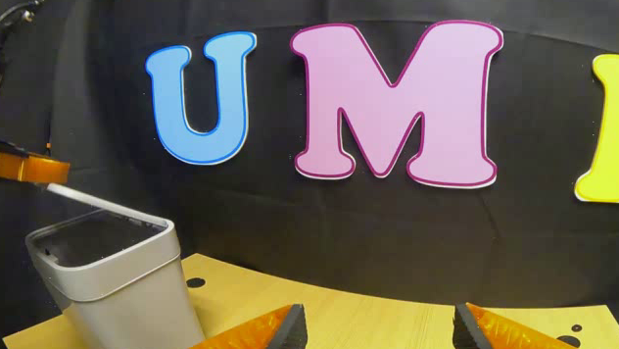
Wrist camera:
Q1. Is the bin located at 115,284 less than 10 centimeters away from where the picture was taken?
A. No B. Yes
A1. A

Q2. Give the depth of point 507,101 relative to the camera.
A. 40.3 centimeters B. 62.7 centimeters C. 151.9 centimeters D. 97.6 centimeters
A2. A

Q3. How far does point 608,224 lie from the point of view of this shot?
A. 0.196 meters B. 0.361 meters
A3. B

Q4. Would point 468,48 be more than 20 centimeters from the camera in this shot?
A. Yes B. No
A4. A

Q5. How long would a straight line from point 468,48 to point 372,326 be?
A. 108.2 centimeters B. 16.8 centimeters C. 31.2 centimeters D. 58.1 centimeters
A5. D

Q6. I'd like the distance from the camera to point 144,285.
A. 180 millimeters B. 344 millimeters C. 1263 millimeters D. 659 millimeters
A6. B

